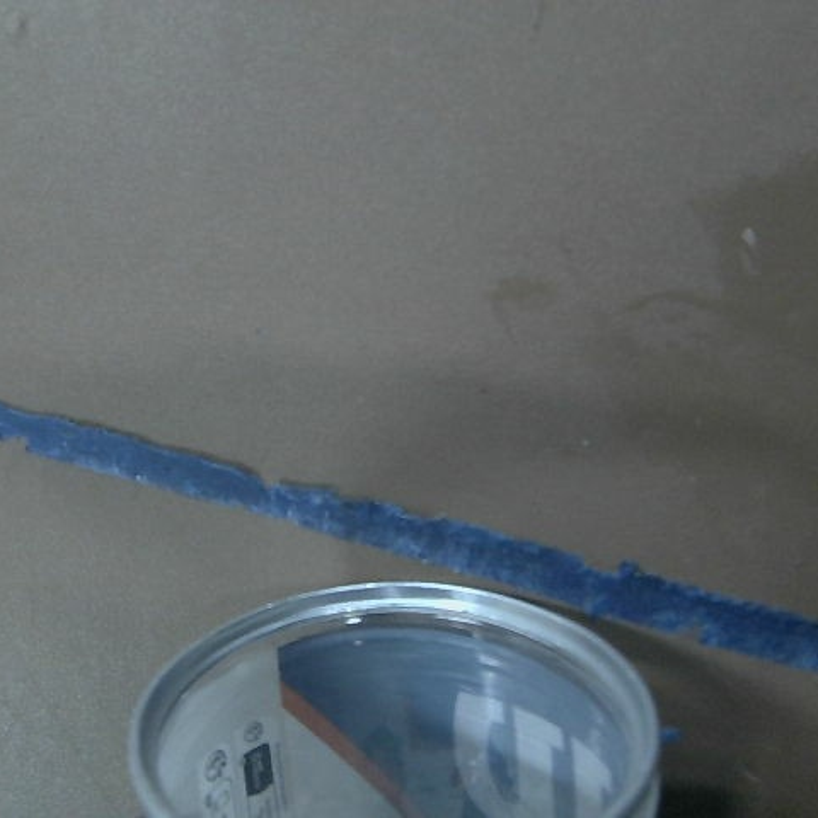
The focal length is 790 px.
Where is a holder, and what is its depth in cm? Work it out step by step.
Pixel: (391, 735)
Opposite edges: (140, 700), (651, 700)
Size in pixels = 651 - 140 = 511 px
Actual size ~ 9.0 cm
Distance = focal length * actual size / size in pixels = 790 * 9.0 / 511 = 13.9 cm
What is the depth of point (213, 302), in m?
0.151
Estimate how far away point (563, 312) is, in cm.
13.4
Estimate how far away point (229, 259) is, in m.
0.148
